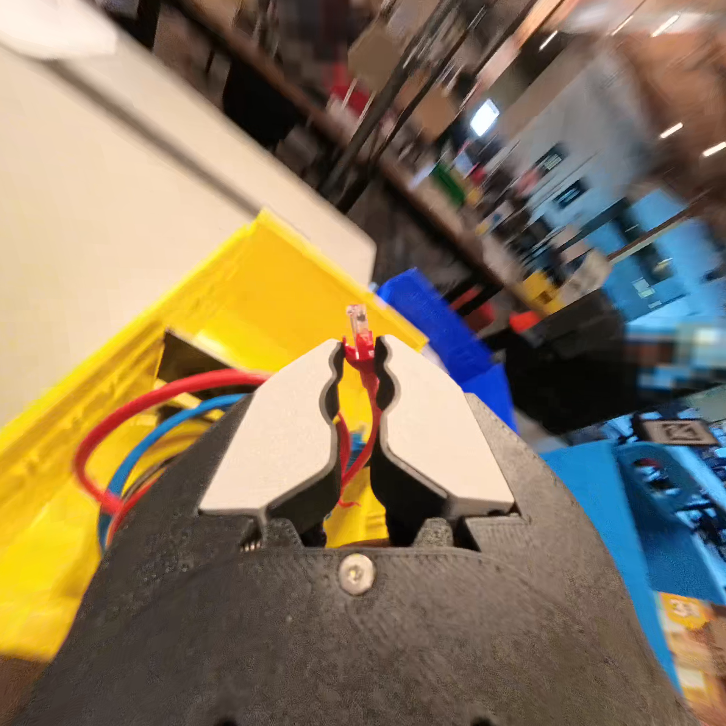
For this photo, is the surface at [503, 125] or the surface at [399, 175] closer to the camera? surface at [399, 175]
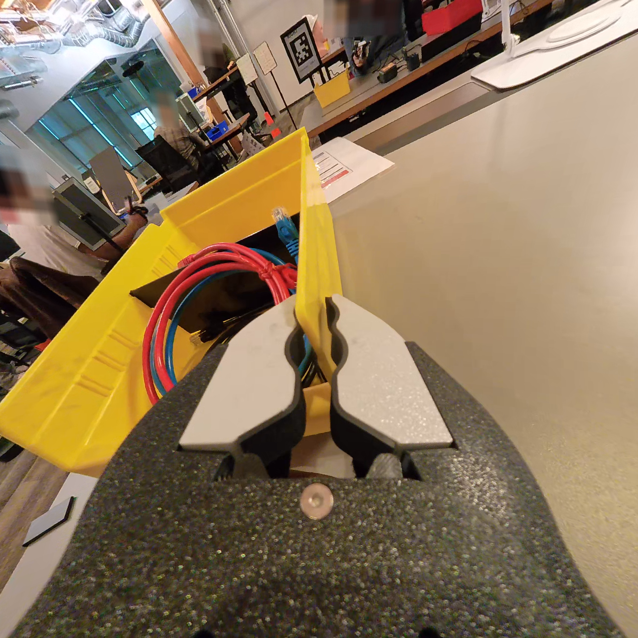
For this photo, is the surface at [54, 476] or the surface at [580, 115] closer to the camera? surface at [580, 115]
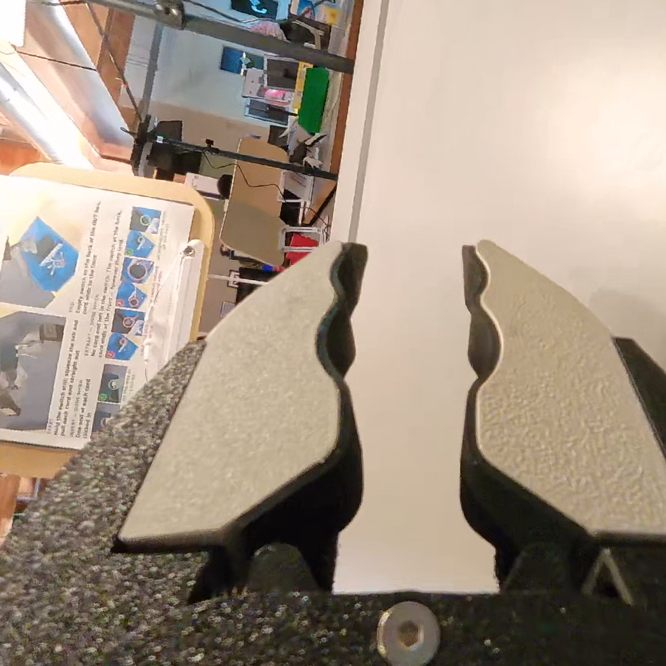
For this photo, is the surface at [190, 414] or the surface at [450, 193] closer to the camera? surface at [190, 414]
